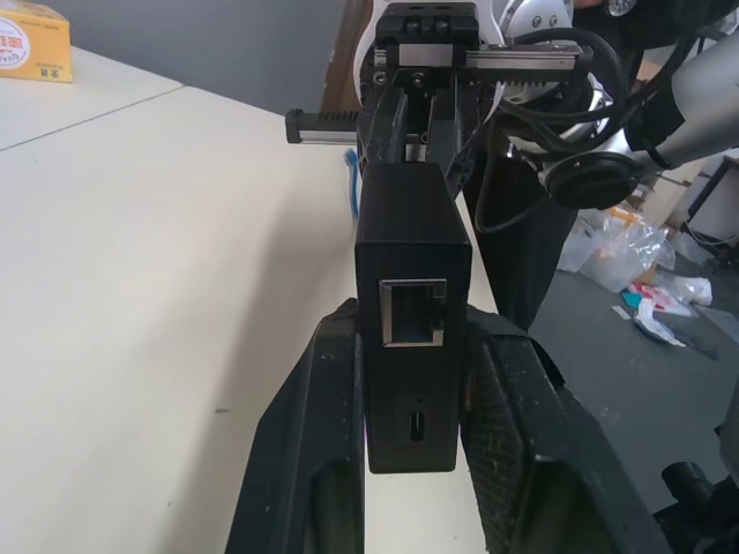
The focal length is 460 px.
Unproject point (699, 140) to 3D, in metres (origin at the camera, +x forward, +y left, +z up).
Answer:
(0.288, -0.212, 0.090)

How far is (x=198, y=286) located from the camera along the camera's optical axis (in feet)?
0.866

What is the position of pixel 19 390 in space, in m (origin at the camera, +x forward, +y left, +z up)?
(0.177, 0.138, -0.043)

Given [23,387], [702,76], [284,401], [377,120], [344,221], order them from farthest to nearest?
[344,221] → [702,76] → [23,387] → [377,120] → [284,401]

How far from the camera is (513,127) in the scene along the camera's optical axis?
0.981 ft

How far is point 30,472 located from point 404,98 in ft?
0.584

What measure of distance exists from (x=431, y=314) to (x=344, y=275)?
0.246m

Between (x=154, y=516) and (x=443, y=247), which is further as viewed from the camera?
(x=154, y=516)

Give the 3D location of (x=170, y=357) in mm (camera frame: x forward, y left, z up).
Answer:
(215, 95, -37)

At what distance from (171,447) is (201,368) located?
0.146 feet

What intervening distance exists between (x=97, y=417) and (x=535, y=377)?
0.177m

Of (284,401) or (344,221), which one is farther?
(344,221)

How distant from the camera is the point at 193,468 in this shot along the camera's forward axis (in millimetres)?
175

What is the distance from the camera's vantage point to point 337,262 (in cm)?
33.6

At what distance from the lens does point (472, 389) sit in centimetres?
8.0

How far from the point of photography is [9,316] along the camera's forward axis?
0.204 meters

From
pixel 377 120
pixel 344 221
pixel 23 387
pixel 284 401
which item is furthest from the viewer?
pixel 344 221

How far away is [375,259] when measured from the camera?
3.05 inches

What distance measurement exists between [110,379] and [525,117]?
0.266 m

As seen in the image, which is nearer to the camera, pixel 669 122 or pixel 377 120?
pixel 377 120

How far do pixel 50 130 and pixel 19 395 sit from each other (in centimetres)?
29.2

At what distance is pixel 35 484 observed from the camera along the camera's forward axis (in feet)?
0.498

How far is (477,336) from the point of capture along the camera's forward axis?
79mm
